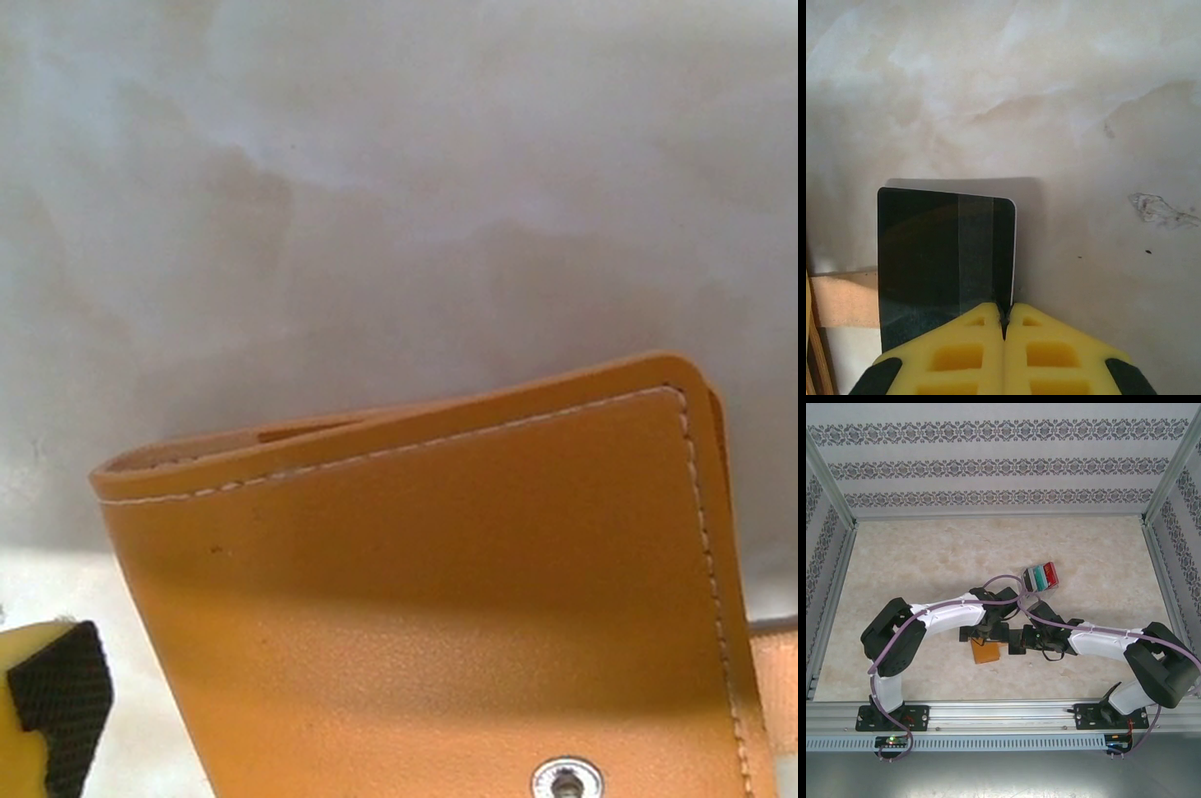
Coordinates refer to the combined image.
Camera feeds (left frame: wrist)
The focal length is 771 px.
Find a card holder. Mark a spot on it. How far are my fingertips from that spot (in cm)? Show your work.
Where the fingertips would meet: pixel (469, 666), depth: about 9.4 cm
Card holder: pixel (437, 576), depth: about 8.6 cm
Ahead = object depth - fingertip depth = 8.6 - 9.4 = -0.8 cm
Right of the fingertips: about -0.4 cm
Down from the fingertips: about -1.3 cm
Straight-line distance = sqrt(ahead^2 + right^2 + down^2) = sqrt((-0.8)^2 + (-0.4)^2 + (-1.3)^2) = 1.6 cm
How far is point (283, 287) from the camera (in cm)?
9.6
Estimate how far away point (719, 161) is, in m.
0.087
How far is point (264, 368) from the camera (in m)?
0.099
